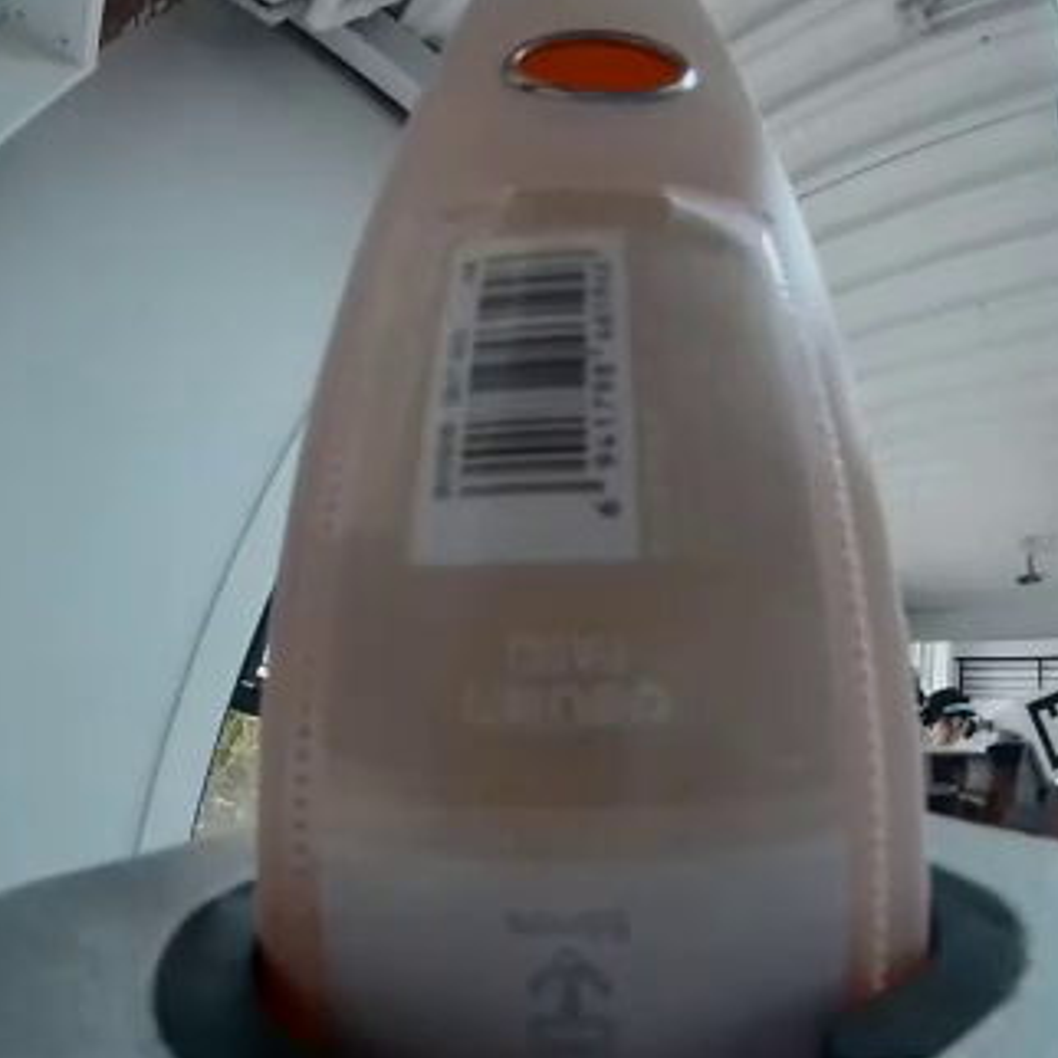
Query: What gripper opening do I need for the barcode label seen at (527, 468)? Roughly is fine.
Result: Maybe 3 centimetres.
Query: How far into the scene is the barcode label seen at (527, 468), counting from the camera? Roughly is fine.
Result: Depth: 8 centimetres.
